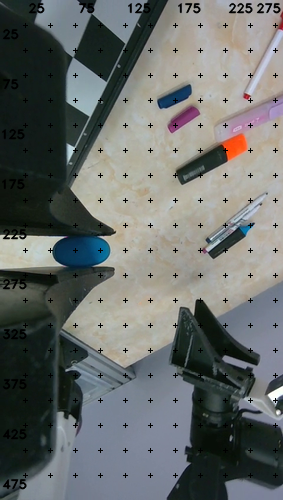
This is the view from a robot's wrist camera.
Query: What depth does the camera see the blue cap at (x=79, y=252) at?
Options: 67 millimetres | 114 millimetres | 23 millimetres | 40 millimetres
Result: 114 millimetres
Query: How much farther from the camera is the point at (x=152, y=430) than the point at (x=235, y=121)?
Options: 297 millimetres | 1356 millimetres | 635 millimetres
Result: 297 millimetres
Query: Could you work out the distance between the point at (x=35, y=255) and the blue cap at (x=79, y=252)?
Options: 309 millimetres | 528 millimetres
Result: 309 millimetres
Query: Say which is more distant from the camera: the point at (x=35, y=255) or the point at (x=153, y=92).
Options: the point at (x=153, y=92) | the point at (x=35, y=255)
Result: the point at (x=35, y=255)
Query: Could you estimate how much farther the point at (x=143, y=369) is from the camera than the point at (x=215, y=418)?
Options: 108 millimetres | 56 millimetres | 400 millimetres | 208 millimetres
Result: 400 millimetres
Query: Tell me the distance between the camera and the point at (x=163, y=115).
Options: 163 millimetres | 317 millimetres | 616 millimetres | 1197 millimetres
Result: 317 millimetres
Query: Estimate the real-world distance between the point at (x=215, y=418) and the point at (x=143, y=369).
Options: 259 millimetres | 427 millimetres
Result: 427 millimetres
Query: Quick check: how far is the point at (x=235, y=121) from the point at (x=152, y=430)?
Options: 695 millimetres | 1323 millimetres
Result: 695 millimetres
